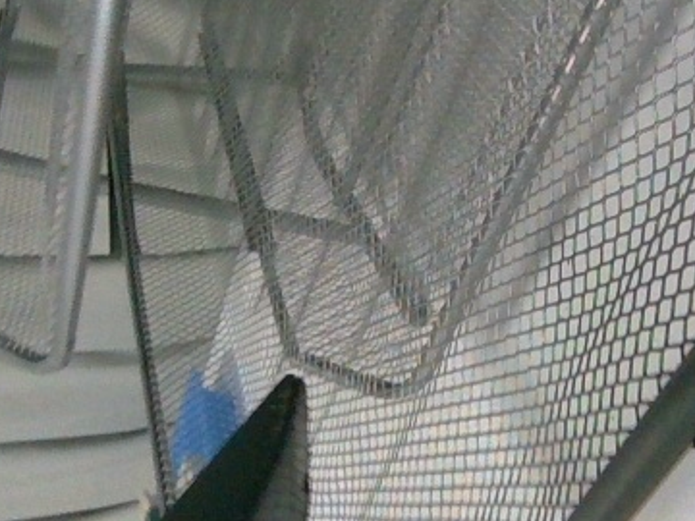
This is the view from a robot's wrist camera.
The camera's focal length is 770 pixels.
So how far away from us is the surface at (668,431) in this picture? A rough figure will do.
9 cm
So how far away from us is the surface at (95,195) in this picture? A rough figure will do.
18 cm
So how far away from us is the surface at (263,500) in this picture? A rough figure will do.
8 cm
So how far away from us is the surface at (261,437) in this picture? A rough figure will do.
9 cm
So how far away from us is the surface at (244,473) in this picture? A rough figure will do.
8 cm
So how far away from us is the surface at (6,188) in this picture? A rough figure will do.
30 cm
